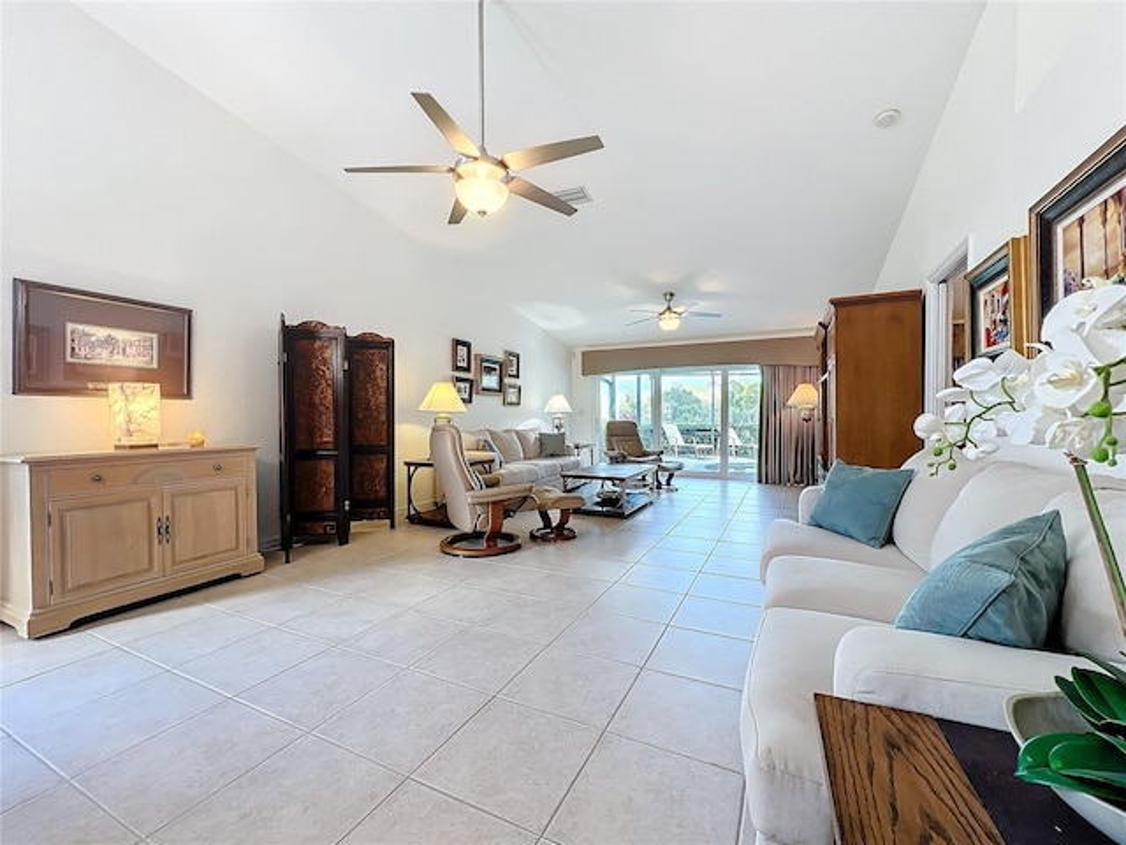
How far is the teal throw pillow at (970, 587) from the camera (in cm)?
93.5
